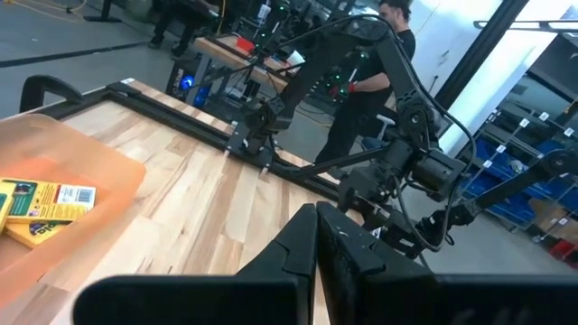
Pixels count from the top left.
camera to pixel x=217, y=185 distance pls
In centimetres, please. Looks like 61.7 centimetres.
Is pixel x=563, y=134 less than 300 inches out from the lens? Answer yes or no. yes
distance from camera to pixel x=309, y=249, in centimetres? Its depth is about 6.9 centimetres.
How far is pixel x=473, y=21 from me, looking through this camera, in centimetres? Its depth is about 390.8 centimetres.
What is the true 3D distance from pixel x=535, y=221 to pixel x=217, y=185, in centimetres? About 549.8 centimetres.
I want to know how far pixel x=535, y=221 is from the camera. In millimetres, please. Maybe 4420 millimetres.
